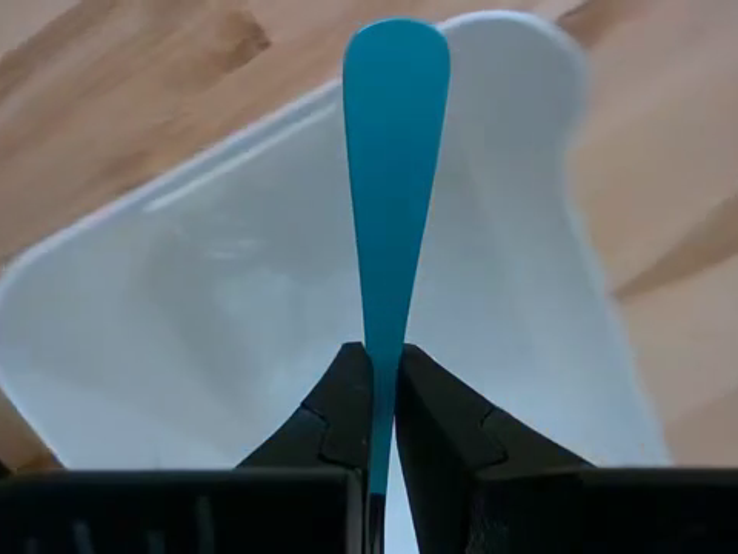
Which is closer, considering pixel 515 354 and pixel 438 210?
pixel 438 210

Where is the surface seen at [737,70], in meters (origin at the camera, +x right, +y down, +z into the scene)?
(0.132, -0.074, 0.186)

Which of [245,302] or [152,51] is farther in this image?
[245,302]

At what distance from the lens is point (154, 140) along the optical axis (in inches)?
6.59

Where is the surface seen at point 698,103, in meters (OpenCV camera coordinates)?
(0.120, -0.063, 0.187)

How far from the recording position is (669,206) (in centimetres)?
19.7

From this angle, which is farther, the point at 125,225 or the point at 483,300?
the point at 483,300

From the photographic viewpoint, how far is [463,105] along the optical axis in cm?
17.7

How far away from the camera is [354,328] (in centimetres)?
19.4

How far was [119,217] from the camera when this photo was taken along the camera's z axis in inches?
6.81

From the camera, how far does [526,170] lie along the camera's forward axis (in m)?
0.186

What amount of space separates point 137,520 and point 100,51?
6.69 inches

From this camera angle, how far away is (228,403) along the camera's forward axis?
196 mm

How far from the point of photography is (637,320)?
20.9 cm

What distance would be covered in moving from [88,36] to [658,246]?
0.220 m

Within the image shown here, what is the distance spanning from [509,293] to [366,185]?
128mm

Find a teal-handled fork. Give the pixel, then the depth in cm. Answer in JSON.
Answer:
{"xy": [392, 170], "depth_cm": 8.4}

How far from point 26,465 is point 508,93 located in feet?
0.781
